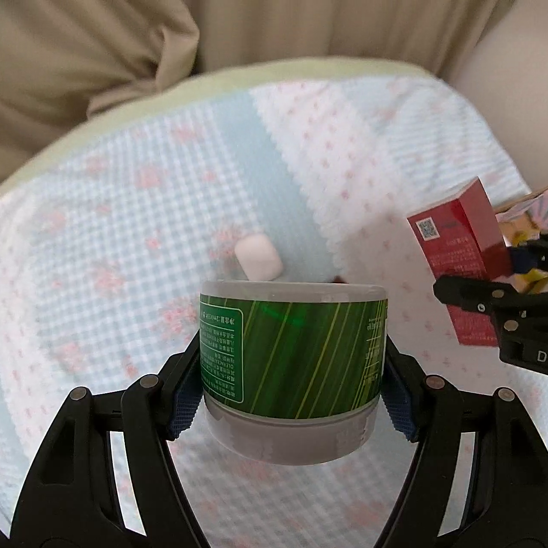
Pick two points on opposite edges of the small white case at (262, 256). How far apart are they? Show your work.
Actual span ≈ 4.4 cm
Opposite edges: (241, 267), (276, 250)
Apparent span = √((276 - 241)² + (267 - 250)²) = 39 px
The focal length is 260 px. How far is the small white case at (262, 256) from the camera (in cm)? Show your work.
Distance = focal length × actual span / apparent span = 260 × 4.4 / 39 = 29.3 cm
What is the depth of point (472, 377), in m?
0.282
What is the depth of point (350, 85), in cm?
42.5
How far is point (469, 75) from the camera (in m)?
0.547
